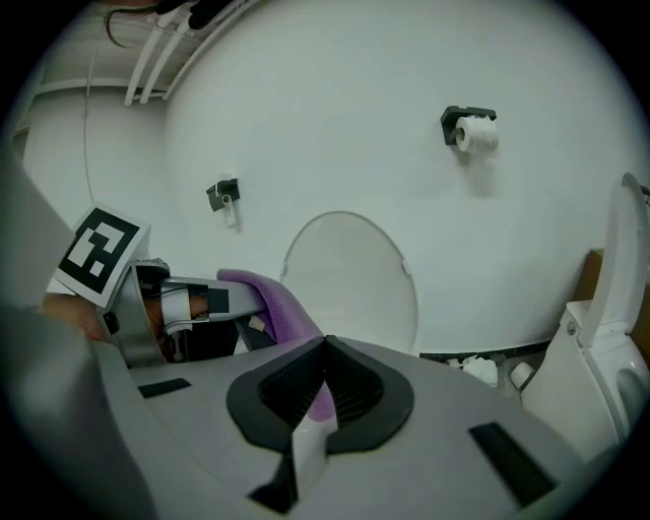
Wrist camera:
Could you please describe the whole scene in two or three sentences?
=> This is a fisheye view of a small bathroom with pale walls, seen past a grey gripper in the foreground. A toilet seat or lid stands upright near the centre, another white toilet with its lid up is on the right, and a roll of toilet paper hangs on the wall. On the left, a person's arm is near a second gripper-like device, with something purple beside it.
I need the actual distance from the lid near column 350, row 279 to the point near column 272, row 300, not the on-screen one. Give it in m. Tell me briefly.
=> That's roughly 0.233 m.
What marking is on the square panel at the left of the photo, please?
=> It has a black-and-white blocky square marker, like a fiducial tag.
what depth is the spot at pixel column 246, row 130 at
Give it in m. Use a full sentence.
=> The camera is 0.569 m from the spot at pixel column 246, row 130.
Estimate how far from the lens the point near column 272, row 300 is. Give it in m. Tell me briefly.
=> It's about 0.126 m away.
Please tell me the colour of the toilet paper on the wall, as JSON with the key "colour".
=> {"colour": "white"}
